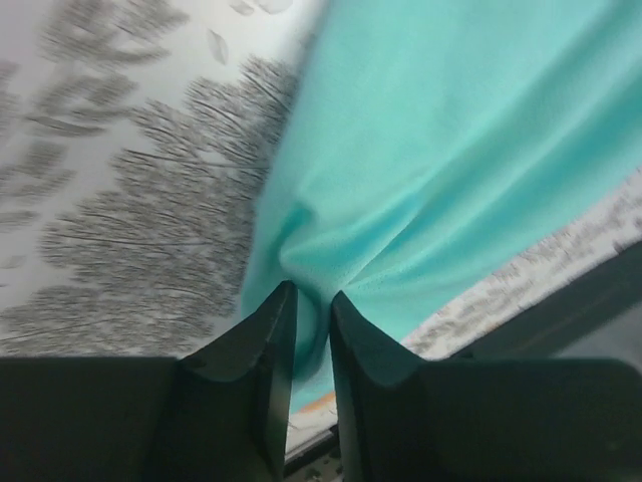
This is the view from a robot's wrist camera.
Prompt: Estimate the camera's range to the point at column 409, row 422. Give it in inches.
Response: 1.4

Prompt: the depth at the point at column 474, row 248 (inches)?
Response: 7.5

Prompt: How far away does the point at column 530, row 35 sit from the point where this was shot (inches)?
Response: 5.3

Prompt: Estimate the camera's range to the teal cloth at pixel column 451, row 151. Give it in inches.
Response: 6.0

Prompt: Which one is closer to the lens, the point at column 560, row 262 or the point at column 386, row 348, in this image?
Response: point at column 386, row 348

